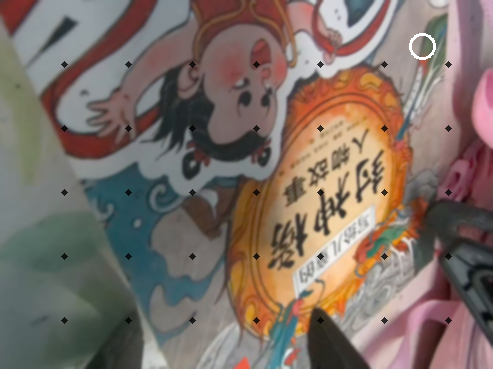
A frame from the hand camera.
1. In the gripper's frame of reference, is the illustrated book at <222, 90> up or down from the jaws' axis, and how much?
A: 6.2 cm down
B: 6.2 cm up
B: 6.2 cm up
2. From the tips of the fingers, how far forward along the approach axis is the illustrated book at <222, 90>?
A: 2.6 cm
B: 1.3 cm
A: 2.6 cm
